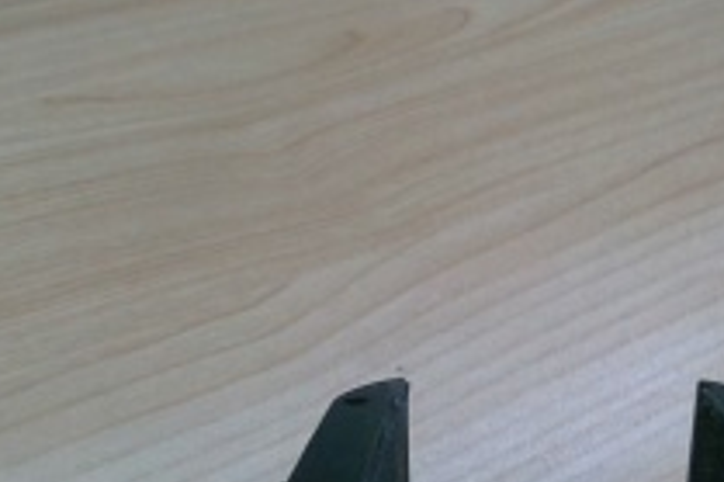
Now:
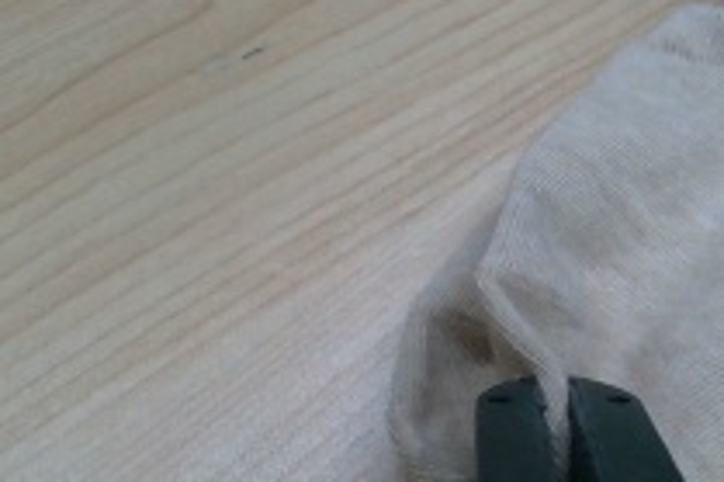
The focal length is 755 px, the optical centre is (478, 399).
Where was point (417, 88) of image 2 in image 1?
out of view
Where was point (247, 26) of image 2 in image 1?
out of view
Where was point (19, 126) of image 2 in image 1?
[624, 186]
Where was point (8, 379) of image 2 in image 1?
[658, 360]
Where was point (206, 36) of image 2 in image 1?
out of view
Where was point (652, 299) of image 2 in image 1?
out of view
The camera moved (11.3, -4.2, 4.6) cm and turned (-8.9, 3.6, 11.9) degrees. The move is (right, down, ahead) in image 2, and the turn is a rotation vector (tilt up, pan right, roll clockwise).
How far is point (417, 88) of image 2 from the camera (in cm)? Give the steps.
Match in image 1: out of view, so can't triangulate
Estimated depth ≈ 17.3 cm
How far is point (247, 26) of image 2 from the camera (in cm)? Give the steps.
Match in image 1: out of view, so can't triangulate
Estimated depth ≈ 18.0 cm
